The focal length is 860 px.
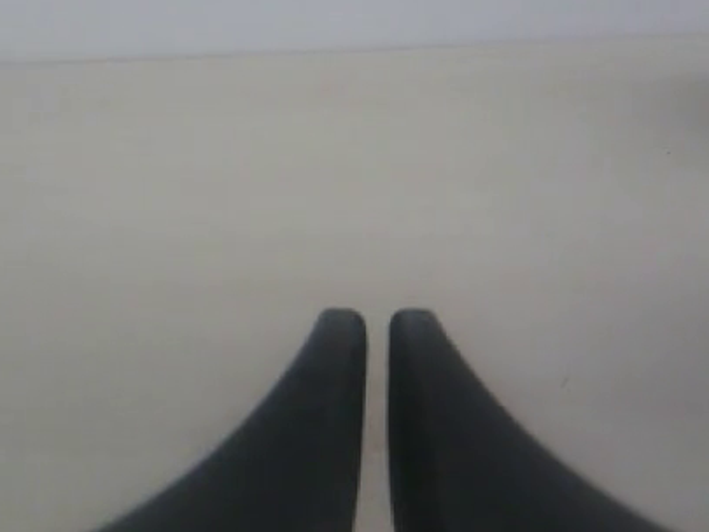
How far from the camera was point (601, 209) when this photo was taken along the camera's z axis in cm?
46.4

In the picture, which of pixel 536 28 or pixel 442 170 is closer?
pixel 442 170

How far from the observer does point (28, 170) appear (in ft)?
1.831

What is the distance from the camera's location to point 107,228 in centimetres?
49.6

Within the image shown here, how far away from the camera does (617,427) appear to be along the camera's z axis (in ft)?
1.140

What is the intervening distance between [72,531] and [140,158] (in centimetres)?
27.8

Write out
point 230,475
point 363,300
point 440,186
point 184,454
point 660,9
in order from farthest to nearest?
point 660,9, point 440,186, point 363,300, point 184,454, point 230,475

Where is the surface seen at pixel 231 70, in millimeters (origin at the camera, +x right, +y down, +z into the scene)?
(-95, -150, 656)

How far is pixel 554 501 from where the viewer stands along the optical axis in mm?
72

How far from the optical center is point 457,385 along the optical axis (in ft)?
0.315

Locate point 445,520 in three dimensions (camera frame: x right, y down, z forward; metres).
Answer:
(0.007, 0.019, 0.069)

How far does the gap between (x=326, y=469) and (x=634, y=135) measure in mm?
489

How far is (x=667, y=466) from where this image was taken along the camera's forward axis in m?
0.331

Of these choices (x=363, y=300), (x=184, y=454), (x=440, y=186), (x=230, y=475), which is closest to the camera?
(x=230, y=475)

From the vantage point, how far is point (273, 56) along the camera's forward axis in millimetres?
670

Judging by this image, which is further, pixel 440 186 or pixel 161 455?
pixel 440 186

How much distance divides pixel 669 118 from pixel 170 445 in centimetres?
36.4

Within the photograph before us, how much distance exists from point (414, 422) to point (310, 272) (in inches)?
14.09

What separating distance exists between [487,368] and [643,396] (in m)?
0.065

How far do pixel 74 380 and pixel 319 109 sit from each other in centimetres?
26.8

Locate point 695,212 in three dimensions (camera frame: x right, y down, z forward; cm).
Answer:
(18.2, -2.8, 45.5)

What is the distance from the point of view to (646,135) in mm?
522

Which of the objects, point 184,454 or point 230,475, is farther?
point 184,454
